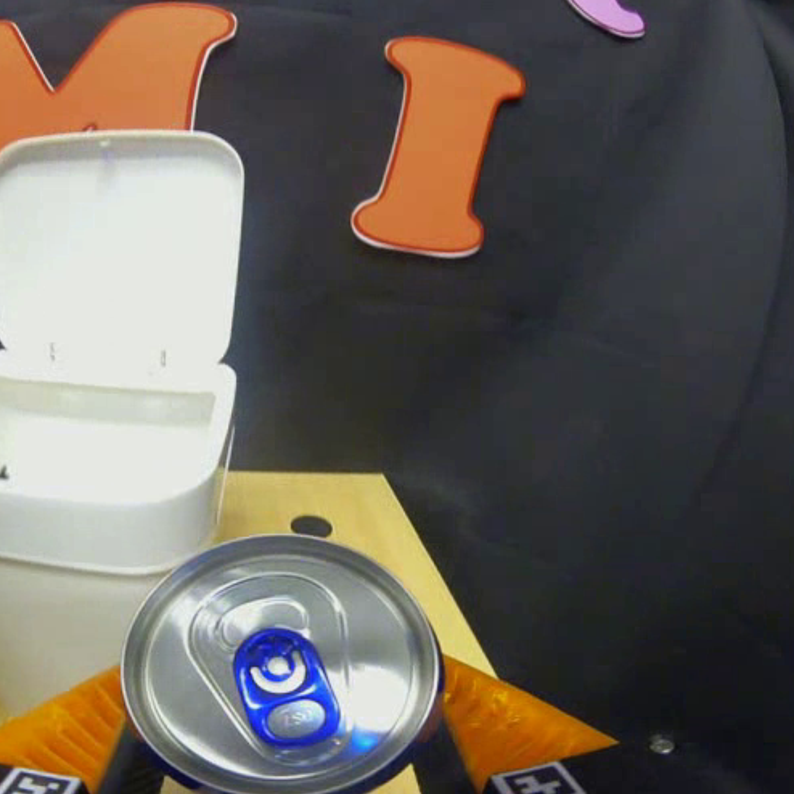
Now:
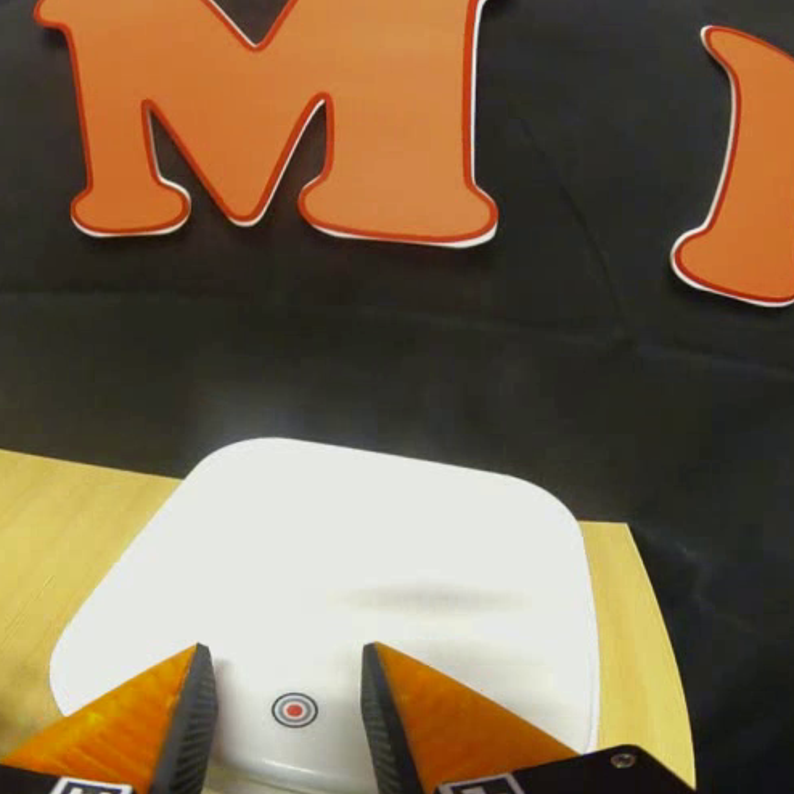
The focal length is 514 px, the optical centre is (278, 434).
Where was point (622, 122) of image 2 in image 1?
[310, 126]
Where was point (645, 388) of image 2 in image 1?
[353, 334]
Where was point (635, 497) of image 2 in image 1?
[385, 446]
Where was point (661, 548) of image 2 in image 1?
[419, 491]
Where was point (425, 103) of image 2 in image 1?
[159, 126]
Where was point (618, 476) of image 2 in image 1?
[363, 427]
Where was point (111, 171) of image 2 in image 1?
out of view
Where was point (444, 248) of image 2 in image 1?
hidden
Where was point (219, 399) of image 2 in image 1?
hidden
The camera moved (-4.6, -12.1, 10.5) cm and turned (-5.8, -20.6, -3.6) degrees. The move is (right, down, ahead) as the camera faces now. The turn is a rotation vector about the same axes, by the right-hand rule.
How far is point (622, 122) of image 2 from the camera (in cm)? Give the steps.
Match in image 1: (310, 126)
Lens distortion: too large to triangulate
Depth by eye ≈ 22.1 cm
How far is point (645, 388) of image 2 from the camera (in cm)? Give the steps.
Match in image 1: (353, 334)
Lens distortion: too large to triangulate
Depth by eye ≈ 37.4 cm
